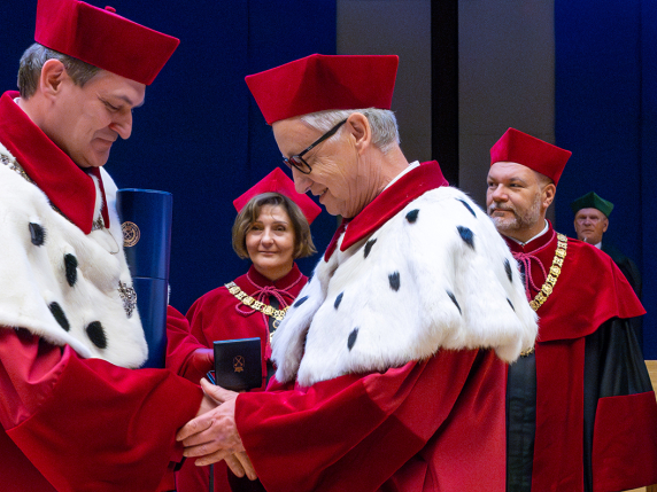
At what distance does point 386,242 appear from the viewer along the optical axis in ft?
12.6

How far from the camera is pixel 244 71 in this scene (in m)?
17.1

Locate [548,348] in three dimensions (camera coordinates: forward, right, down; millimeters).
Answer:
(8072, 865, 403)

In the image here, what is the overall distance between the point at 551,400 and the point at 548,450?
196 mm

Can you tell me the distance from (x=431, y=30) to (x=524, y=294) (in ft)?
43.5

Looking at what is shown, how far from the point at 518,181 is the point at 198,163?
880 cm

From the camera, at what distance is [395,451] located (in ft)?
12.2

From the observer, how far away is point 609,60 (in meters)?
17.0

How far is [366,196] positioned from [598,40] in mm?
13027

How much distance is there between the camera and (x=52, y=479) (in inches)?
143

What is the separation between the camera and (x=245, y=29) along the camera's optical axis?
1716 centimetres

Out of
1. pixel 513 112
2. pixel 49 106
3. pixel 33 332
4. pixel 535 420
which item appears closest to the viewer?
pixel 33 332

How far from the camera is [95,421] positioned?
368 cm

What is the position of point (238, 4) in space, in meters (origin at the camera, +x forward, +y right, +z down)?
(17.20, -0.76, -2.04)

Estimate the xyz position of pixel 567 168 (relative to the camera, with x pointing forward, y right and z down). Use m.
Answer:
(16.85, 1.96, -0.64)

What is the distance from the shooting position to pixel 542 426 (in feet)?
26.3

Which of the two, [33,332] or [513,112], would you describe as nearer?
[33,332]

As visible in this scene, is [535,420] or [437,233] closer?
[437,233]

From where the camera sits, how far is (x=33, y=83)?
14.0ft

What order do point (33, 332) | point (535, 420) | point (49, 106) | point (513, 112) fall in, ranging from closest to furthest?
1. point (33, 332)
2. point (49, 106)
3. point (535, 420)
4. point (513, 112)

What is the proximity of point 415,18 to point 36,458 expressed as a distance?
13.9 metres

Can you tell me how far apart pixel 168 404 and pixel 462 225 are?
68 cm
